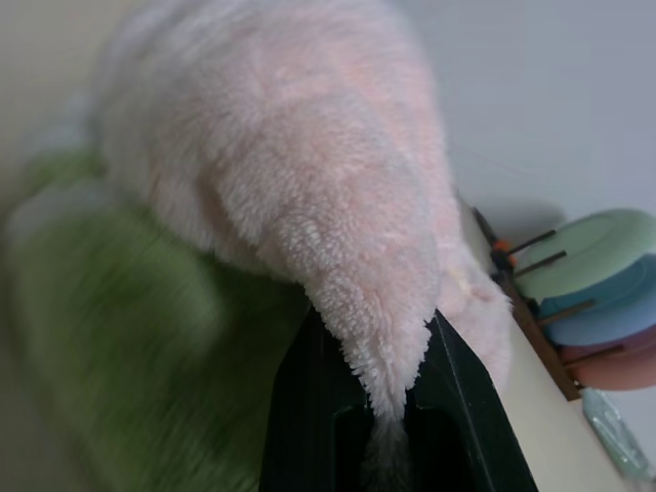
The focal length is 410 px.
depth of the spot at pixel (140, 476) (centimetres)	7.3
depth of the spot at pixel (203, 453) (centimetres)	7.3
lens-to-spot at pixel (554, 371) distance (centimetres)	54.9
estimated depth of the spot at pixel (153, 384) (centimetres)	7.8
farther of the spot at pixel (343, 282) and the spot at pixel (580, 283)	spot at pixel (580, 283)
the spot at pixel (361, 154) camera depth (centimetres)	6.8
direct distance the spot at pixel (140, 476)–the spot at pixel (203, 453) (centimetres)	1.2
